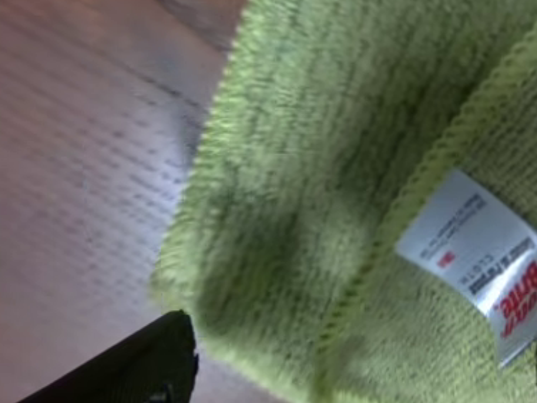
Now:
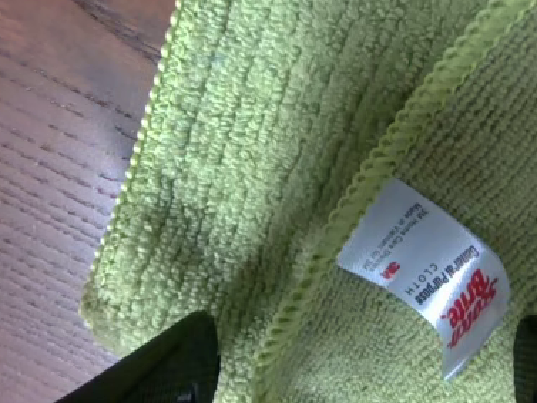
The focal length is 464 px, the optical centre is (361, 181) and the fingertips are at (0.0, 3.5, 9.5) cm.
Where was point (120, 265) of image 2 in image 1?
[187, 246]
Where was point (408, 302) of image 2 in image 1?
[461, 292]
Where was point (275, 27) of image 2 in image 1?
[343, 21]
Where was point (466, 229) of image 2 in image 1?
[523, 222]
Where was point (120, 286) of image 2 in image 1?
[186, 267]
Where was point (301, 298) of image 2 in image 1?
[360, 283]
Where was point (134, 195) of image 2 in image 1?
[200, 180]
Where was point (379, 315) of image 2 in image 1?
[432, 304]
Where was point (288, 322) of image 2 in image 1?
[347, 306]
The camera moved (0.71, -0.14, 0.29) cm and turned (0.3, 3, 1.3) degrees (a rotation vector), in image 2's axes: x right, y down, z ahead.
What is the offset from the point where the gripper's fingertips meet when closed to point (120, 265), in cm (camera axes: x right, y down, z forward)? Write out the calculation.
Same point in image 1: (187, 246)
Lens distortion: small
Without the rotation = (187, 246) rotated by (-0.3, -3, -1.3) degrees = (160, 254)
Shift in x = 160 − 120 = 40 px
Pixels from centre = 160 − 361 = -201 px
Depth = (focal length × move right − pixels from centre × move ahead) ÷ shift = (464 × 0.71 − (-201) × 0.29) ÷ 40 = (329.44 − (-58.29)) ÷ 40 = 387.73 ÷ 40 = 9.7 cm
Right of the camera = (x − centre x) × depth ÷ focal length = (120 − 361) × 9.7 ÷ 464 = -5.0 cm
Down from the camera = (y − centre y) × depth ÷ focal length = (265 − 181) × 9.7 ÷ 464 = 1.8 cm
Offset = (right, down, depth) − fingertips = (-5.0, 1.8, 9.7) − (0.0, 3.5, 9.5) = (-5.0, -1.7, 0.2) cm
Between the fingers? no
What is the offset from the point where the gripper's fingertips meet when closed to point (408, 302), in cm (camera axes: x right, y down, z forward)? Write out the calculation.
Same point in image 1: (461, 292)
Lens distortion: small
Without the rotation = (461, 292) rotated by (-0.3, -3, -1.3) degrees = (438, 291)
Shift in x = 438 − 408 = 30 px
Pixels from centre = 438 − 361 = 77 px
Depth = (focal length × move right − pixels from centre × move ahead) ÷ shift = (464 × 0.71 − 77 × 0.29) ÷ 30 = (329.44 − 22.33) ÷ 30 = 307.11 ÷ 30 = 10.2 cm
Right of the camera = (x − centre x) × depth ÷ focal length = (408 − 361) × 10.2 ÷ 464 = 1.0 cm
Down from the camera = (y − centre y) × depth ÷ focal length = (302 − 181) × 10.2 ÷ 464 = 2.7 cm
Offset = (right, down, depth) − fingertips = (1.0, 2.7, 10.2) − (0.0, 3.5, 9.5) = (1.0, -0.8, 0.7) cm
Between the fingers? maybe
